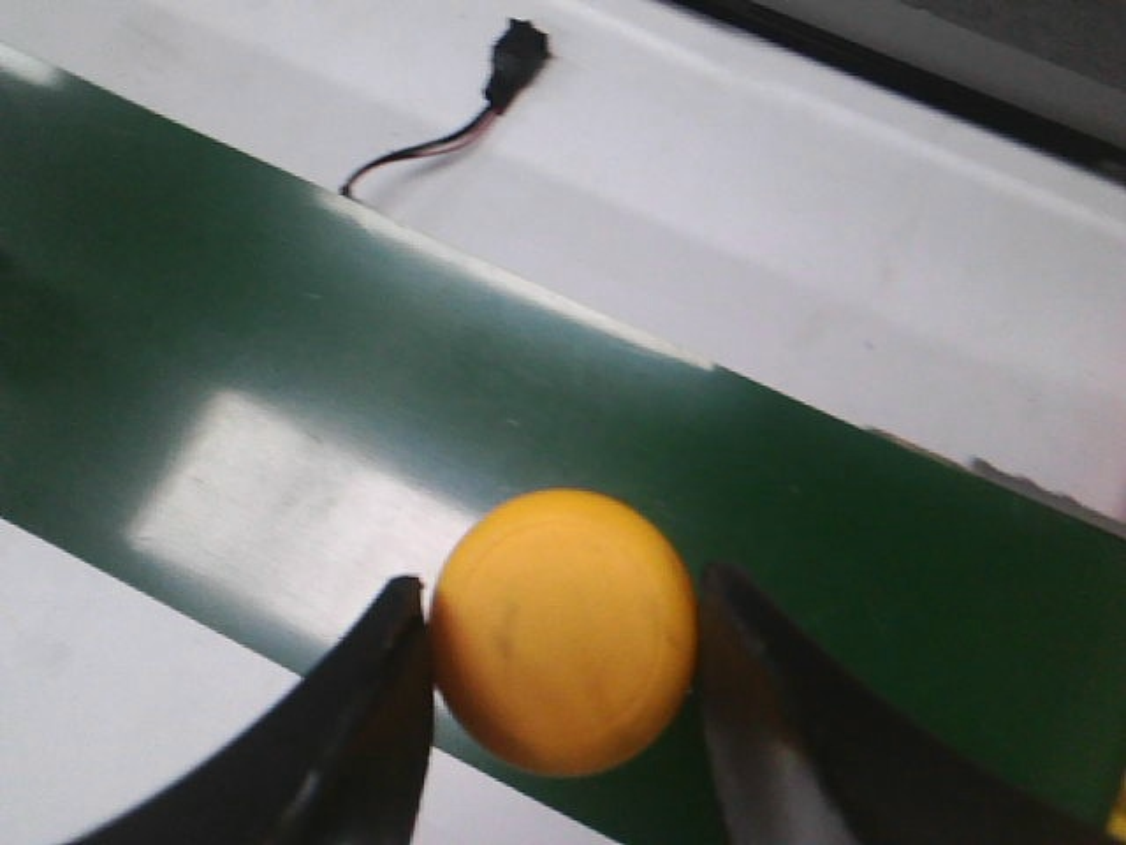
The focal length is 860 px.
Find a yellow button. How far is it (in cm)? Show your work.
Pixel: (565, 599)
Endpoints: (563, 490), (563, 775)
Size in the image = 775 - 490 = 285 px
Physical size: about 3.5 cm
Distance = focal length * physical size / size in the image = 860 * 3.5 / 285 = 10.6 cm
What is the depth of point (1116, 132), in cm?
36.4
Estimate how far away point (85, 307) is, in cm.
30.2
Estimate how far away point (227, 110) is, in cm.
39.7
